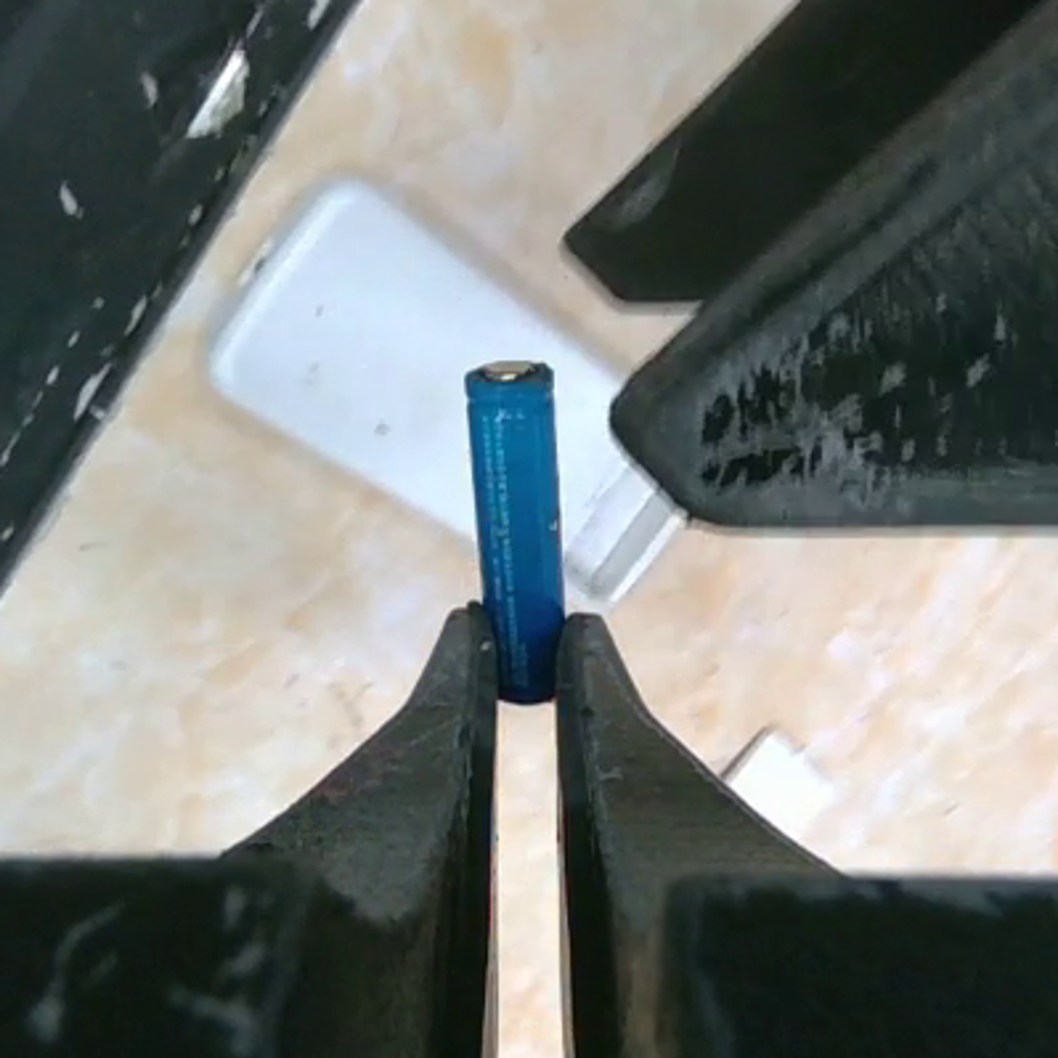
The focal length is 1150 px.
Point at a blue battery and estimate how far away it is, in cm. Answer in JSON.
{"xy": [507, 388], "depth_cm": 12.9}
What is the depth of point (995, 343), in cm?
7.9
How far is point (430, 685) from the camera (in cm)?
11.4
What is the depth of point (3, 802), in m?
0.27
